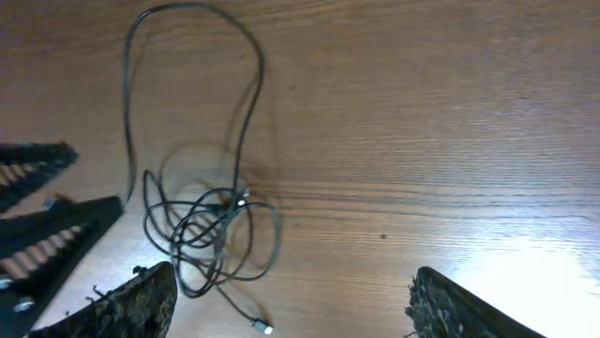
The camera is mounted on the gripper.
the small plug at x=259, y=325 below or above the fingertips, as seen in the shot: below
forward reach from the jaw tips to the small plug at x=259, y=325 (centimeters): 16.2
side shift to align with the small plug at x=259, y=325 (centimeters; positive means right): -4.3
